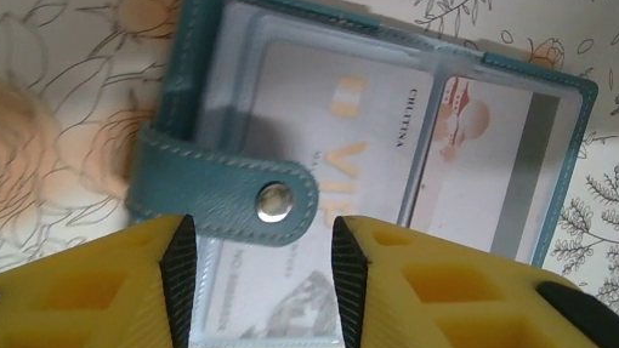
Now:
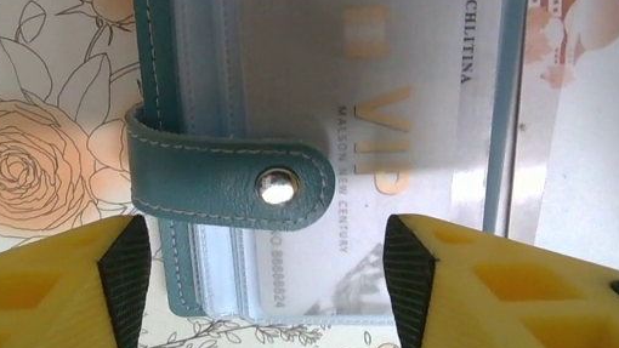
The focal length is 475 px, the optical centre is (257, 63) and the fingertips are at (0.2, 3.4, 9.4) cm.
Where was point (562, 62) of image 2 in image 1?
[453, 144]
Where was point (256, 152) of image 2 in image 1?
[264, 168]
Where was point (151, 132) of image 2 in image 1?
[171, 141]
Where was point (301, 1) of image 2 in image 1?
[307, 60]
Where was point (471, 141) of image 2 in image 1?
[392, 191]
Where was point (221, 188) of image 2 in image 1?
[226, 199]
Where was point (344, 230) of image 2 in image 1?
[292, 258]
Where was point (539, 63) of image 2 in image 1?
[440, 142]
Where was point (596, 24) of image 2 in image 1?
[474, 123]
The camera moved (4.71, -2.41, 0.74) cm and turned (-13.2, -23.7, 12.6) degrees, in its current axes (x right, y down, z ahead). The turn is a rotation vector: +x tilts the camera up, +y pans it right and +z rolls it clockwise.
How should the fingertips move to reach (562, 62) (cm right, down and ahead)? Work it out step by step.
In image 1: (453, 144)
Lens distortion: small
Without the rotation = (453, 144) rotated by (13.2, 23.7, -12.6) degrees = (754, -45)
Shift in x = 754 - 562 = 192 px
Pixels from centre = 754 - 257 = 497 px
Depth = (focal length * move right - pixels from centre * move ahead) / shift = (475 * 4.71 - 497 * 0.74) / 192 = (2237.25 - 367.78) / 192 = 1869.47 / 192 = 9.7 cm
Right of the camera = (x - centre x) * depth / focal length = (562 - 257) * 9.7 / 475 = 6.2 cm
Down from the camera = (y - centre y) * depth / focal length = (62 - 63) * 9.7 / 475 = 0.0 cm
From the fingertips = (right, down, depth) - fingertips = (6.2, 0.0, 9.7) - (0.2, 3.4, 9.4) = (6.0, -3.4, 0.3) cm
Would closing now pinch that exact spot? no
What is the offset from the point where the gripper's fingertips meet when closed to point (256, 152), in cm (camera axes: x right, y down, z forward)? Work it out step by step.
In image 1: (264, 168)
Lens distortion: small
Without the rotation = (264, 168) rotated by (13.2, 23.7, -12.6) degrees = (484, 34)
Shift in x = 484 - 256 = 228 px
Pixels from centre = 484 - 257 = 227 px
Depth = (focal length * move right - pixels from centre * move ahead) / shift = (475 * 4.71 - 227 * 0.74) / 228 = (2237.25 - 167.98) / 228 = 2069.27 / 228 = 9.1 cm
Right of the camera = (x - centre x) * depth / focal length = (256 - 257) * 9.1 / 475 = 0.0 cm
Down from the camera = (y - centre y) * depth / focal length = (152 - 63) * 9.1 / 475 = 1.7 cm
From the fingertips = (right, down, depth) - fingertips = (0.0, 1.7, 9.1) - (0.2, 3.4, 9.4) = (-0.2, -1.7, -0.3) cm
Would closing now pinch that exact spot? maybe
